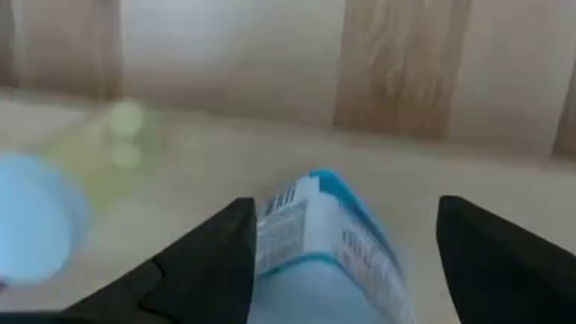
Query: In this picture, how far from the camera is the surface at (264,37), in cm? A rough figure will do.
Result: 19 cm
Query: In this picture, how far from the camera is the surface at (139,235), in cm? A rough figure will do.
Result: 17 cm
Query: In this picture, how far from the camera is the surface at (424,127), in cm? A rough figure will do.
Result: 19 cm
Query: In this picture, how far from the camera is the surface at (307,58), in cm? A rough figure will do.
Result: 19 cm
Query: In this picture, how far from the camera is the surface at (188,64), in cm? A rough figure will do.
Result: 19 cm
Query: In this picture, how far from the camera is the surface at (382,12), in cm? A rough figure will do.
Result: 18 cm
